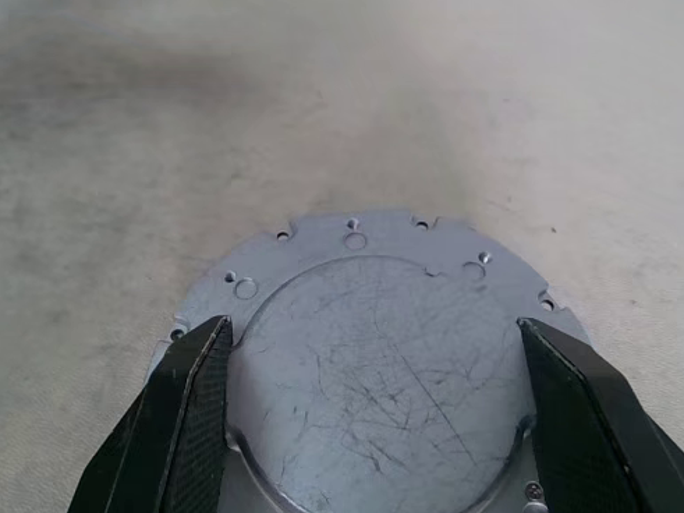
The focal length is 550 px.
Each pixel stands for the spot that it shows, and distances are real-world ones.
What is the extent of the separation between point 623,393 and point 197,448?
0.200 ft

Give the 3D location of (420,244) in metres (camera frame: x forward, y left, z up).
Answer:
(0.121, -0.017, 0.003)

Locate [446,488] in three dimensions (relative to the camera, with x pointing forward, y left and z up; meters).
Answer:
(0.089, -0.017, -0.037)

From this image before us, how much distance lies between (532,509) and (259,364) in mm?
52

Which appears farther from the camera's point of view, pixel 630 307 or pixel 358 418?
pixel 630 307

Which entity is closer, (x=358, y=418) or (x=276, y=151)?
(x=358, y=418)

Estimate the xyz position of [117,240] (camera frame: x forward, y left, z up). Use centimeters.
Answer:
(16.1, 6.7, 0.5)

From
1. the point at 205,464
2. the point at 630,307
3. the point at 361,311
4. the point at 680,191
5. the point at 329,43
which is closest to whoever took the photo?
the point at 205,464

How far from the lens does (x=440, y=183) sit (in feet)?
0.599

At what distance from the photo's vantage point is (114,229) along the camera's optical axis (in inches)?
6.44

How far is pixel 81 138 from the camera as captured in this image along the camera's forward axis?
18.7 cm

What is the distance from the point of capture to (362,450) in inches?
3.65

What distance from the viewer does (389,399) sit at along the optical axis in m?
0.098

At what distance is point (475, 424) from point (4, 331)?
12.1 cm

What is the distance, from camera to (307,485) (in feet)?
0.293

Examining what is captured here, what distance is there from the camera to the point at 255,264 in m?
0.118

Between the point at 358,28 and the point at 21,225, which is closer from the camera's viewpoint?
the point at 21,225

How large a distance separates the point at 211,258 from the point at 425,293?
73 mm

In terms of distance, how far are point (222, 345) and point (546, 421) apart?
0.186 feet

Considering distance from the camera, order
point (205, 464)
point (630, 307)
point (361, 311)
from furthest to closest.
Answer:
point (630, 307) > point (361, 311) > point (205, 464)

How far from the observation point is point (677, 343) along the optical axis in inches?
5.87

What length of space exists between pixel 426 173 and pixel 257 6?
12.2 centimetres

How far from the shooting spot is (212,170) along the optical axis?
18.0cm
